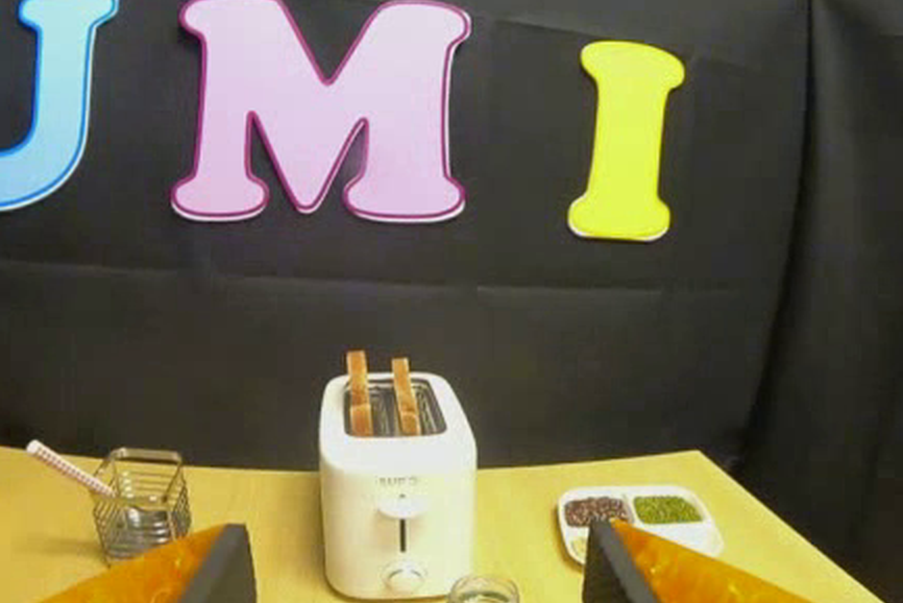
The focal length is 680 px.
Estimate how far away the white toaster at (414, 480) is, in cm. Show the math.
True size ≈ 11.5 cm
Edge pixels: (319, 478), (476, 482)
Size in the image = √((476 − 319)² + (482 − 478)²) = 157 px
Distance = focal length × true size / size in the image = 680 × 11.5 / 157 = 49.8 cm
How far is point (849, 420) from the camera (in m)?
0.854
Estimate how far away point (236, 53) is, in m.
0.736
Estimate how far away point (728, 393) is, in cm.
93.7
